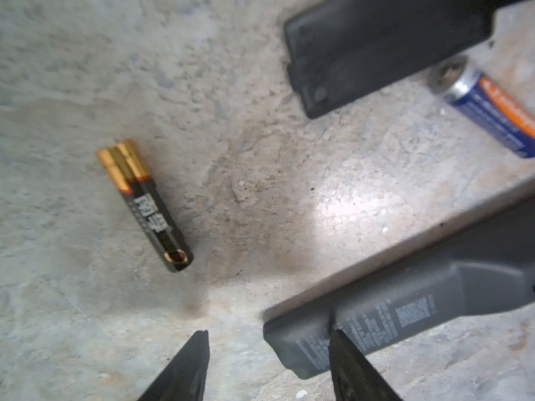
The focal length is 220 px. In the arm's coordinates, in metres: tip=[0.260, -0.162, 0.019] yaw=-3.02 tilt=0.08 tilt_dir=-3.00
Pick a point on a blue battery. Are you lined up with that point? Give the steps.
Blue battery: pixel (490, 108)
Going straight down, the gripper lands at: (266, 326)
Error right in the image ≈ 0.064 m
Error up in the image ≈ 0.084 m
Image right, in the arm's axes = (cos(yaw), sin(yaw)) = (cos(-3.02), sin(-3.02)) = (-0.993, -0.121)
Image up, in the arm's axes = (-sin(yaw), cos(yaw)) = (0.121, -0.993)
Move = error right × image right + error up × image up = 0.064 × (-0.993, -0.121) + 0.084 × (0.121, -0.993) = (-0.053, -0.091) m
Target = tip + move = (0.260, -0.162) + (-0.053, -0.091) = (0.207, -0.253) m
Length of the move = √((-0.053)² + (-0.091)²) = 0.105 m
Lined up (within 0.02 m)? 0.105 ≥ 0.02, so no
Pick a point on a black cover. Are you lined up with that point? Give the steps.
Black cover: pixel (377, 45)
Going straight down, the gripper lands at: (266, 326)
Error right in the image ≈ 0.030 m
Error up in the image ≈ 0.098 m
Image right, in the arm's axes = (cos(yaw), sin(yaw)) = (cos(-3.02), sin(-3.02)) = (-0.993, -0.121)
Image up, in the arm's axes = (-sin(yaw), cos(yaw)) = (0.121, -0.993)
Move = error right × image right + error up × image up = 0.030 × (-0.993, -0.121) + 0.098 × (0.121, -0.993) = (-0.018, -0.101) m
Target = tip + move = (0.260, -0.162) + (-0.018, -0.101) = (0.242, -0.263) m
Length of the move = √((-0.018)² + (-0.101)²) = 0.103 m
Lined up (within 0.02 m)? 0.103 ≥ 0.02, so no
